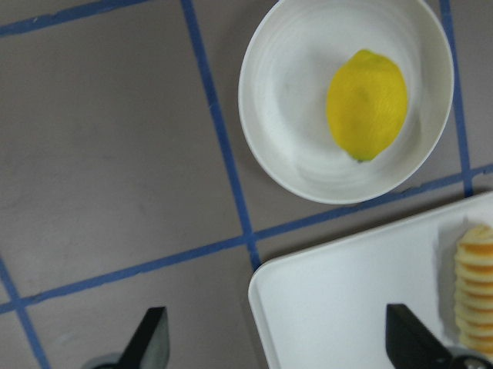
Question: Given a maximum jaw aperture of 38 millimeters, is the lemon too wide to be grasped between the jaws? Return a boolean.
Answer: True

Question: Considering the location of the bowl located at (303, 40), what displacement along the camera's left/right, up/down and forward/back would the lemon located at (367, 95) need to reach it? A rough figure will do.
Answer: Left by 43 millimeters, up by 60 millimeters and forward by 41 millimeters.

